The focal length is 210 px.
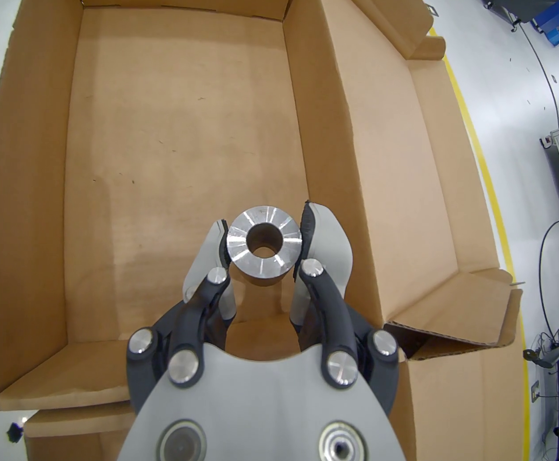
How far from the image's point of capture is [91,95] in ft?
0.533

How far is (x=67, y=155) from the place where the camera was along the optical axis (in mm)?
154

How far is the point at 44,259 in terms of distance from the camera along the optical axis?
0.127 meters

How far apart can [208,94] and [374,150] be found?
159 millimetres

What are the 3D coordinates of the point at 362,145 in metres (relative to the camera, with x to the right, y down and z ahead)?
(0.060, -0.062, 0.152)

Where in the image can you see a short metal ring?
(279,259)

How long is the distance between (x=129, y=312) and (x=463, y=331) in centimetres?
23.1

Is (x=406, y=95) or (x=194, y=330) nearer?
(x=194, y=330)

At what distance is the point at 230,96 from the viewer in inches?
7.73

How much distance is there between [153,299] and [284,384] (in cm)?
14.7

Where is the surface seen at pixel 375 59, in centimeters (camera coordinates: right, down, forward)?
(9.8, -17.5, 20.2)

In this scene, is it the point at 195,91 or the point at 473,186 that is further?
the point at 473,186

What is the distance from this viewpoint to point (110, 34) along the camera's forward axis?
171 mm

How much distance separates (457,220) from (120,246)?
38.0 cm

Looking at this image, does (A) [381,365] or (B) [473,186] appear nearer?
(A) [381,365]

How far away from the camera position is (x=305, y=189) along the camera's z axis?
0.679 feet

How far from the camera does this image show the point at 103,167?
0.161 metres

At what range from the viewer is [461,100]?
130.1 cm
